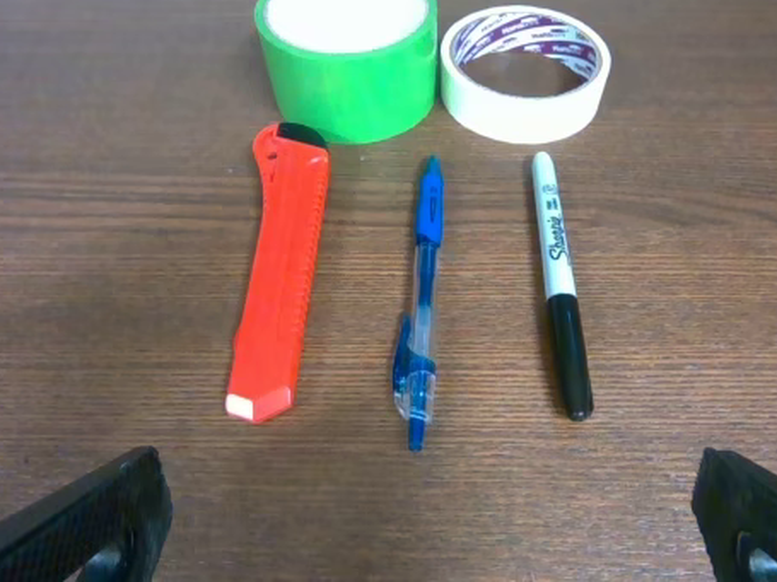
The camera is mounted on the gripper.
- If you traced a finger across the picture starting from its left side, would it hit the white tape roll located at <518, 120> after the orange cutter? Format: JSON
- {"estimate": "yes"}
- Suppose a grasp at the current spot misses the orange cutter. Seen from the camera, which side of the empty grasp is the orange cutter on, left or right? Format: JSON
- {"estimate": "left"}
